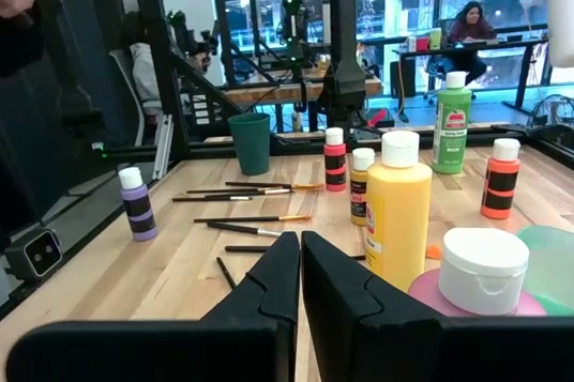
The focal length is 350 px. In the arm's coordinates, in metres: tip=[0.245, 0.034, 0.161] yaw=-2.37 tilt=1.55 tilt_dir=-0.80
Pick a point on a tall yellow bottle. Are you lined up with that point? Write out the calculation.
Tall yellow bottle: pixel (399, 209)
Going straight down, the gripper lands: below the image
Offset right in the image ≈ 0.078 m
Offset up in the image ≈ 0.146 m
Image right, in the arm's axes = (cos(yaw), sin(yaw)) = (cos(-2.37), sin(-2.37)) = (-0.717, -0.697)
Image up, in the arm's axes = (-sin(yaw), cos(yaw)) = (0.697, -0.717)
Move = offset right * image right + offset up * image up = 0.078 * (-0.717, -0.697) + 0.146 * (0.697, -0.717) = (0.046, -0.159) m
Goal = tip + move = (0.245, 0.034) + (0.046, -0.159) = (0.291, -0.125) m
Length of the move = sqrt(0.046^2 + (-0.159)^2) = 0.166 m
Lined up (within 0.02 m)? 0.166 >= 0.02, so no
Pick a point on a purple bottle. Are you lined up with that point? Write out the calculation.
Purple bottle: pixel (137, 203)
Going straight down, the gripper lands: below the image
Offset right in the image ≈ -0.205 m
Offset up in the image ≈ 0.328 m
Image right, in the arm's axes = (cos(yaw), sin(yaw)) = (cos(-2.37), sin(-2.37)) = (-0.717, -0.697)
Image up, in the arm's axes = (-sin(yaw), cos(yaw)) = (0.697, -0.717)
Move = offset right * image right + offset up * image up = -0.205 * (-0.717, -0.697) + 0.328 * (0.697, -0.717) = (0.376, -0.092) m
Goal = tip + move = (0.245, 0.034) + (0.376, -0.092) = (0.621, -0.058) m
Length of the move = sqrt(0.376^2 + (-0.092)^2) = 0.387 m
Lined up (within 0.02 m)? 0.387 >= 0.02, so no
